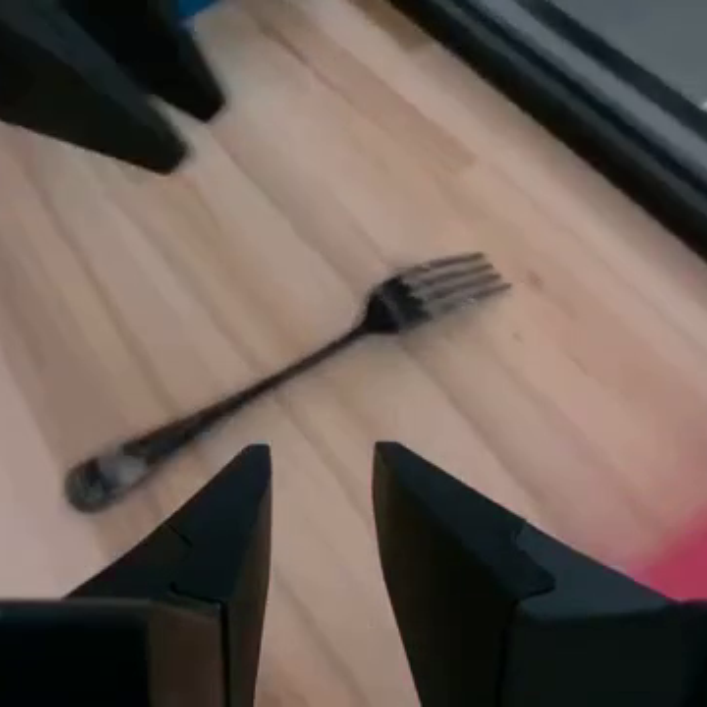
### If I exchange the positions of the dark metal fork at (433, 287) and the handle at (118, 470), which way does the handle at (118, 470) travel in this photo, right or left? Answer in JSON.
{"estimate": "right"}

### Would a robot that believes the dark metal fork at (433, 287) is further right than the handle at (118, 470) in this view be mistaken? Answer in JSON.
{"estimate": "no"}

### If the photo is rotated 90 degrees clockwise, which ends up farther right: the dark metal fork at (433, 287) or the handle at (118, 470)? Answer in JSON.
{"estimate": "the dark metal fork"}

